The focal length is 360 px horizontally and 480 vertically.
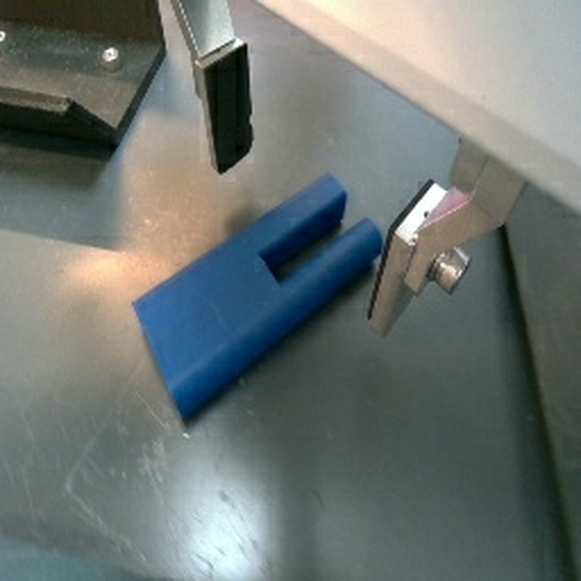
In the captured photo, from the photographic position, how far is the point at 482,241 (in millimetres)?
173

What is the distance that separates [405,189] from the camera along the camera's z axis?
188mm

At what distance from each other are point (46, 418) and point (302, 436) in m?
0.095

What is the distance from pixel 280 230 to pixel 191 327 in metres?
0.049

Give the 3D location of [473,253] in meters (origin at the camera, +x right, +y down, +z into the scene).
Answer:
(0.091, -0.014, 0.170)

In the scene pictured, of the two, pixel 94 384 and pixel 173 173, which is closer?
pixel 94 384

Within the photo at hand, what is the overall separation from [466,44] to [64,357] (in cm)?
15.2

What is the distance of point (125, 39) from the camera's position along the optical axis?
0.767 ft

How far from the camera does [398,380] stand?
14.0cm

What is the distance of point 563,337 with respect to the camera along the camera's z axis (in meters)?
0.130

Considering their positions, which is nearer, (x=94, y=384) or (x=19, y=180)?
(x=94, y=384)

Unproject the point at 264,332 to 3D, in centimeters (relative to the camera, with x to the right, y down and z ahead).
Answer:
(-0.7, 1.2, 13.3)

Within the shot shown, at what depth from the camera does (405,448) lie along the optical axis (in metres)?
0.128

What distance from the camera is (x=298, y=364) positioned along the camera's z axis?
0.142 meters

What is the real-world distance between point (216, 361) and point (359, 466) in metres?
0.058

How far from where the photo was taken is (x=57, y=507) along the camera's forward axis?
11.7 centimetres

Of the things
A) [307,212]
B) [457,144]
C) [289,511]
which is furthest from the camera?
[457,144]

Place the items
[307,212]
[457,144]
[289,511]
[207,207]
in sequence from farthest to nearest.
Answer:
[457,144] → [207,207] → [307,212] → [289,511]

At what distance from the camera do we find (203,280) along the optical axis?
0.140 m

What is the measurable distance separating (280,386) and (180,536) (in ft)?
0.167

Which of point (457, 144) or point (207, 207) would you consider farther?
point (457, 144)

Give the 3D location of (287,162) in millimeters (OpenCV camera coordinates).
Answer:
(2, -53, 195)

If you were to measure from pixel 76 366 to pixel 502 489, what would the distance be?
162 millimetres
